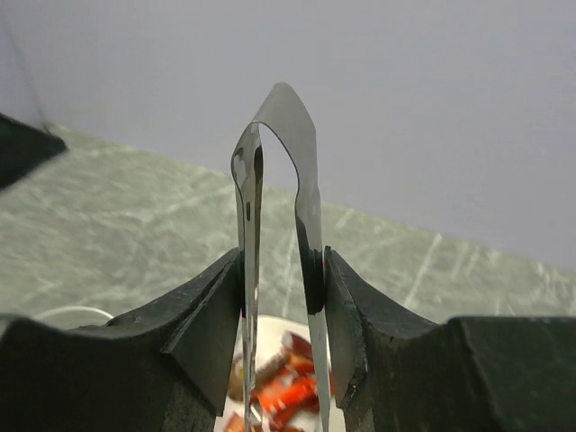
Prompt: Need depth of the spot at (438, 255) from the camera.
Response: 559 millimeters

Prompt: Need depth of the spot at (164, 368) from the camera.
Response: 63 millimeters

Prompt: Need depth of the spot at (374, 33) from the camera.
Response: 434 millimeters

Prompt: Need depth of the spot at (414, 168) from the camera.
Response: 539 millimeters

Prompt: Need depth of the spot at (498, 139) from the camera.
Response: 469 millimeters

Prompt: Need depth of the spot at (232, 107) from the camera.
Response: 571 millimeters

